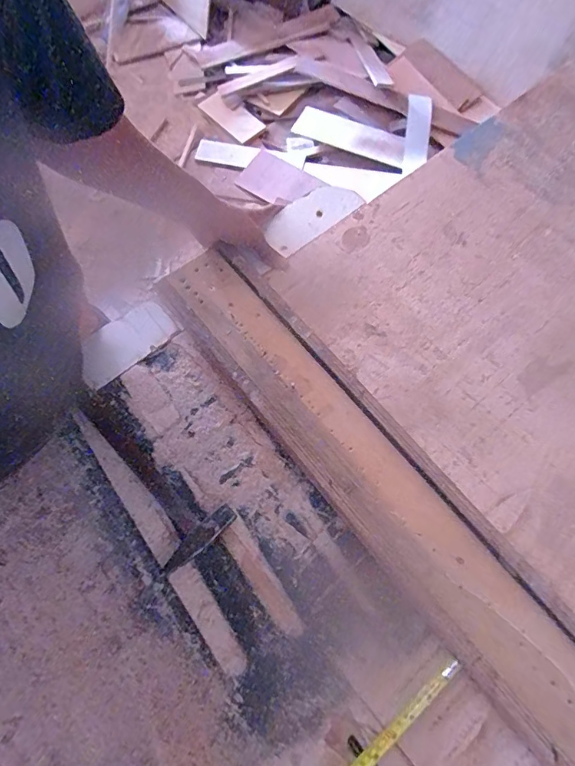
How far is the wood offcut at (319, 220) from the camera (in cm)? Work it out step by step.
Edges: (269, 245), (349, 190)
True span ≈ 15.1 cm
Span in pixels = √((349 − 269)² + (245 − 190)²) = 97 px
Focal length ≈ 440 px
Depth = focal length × true span / span in pixels = 440 × 15.1 / 97 = 68.5 cm
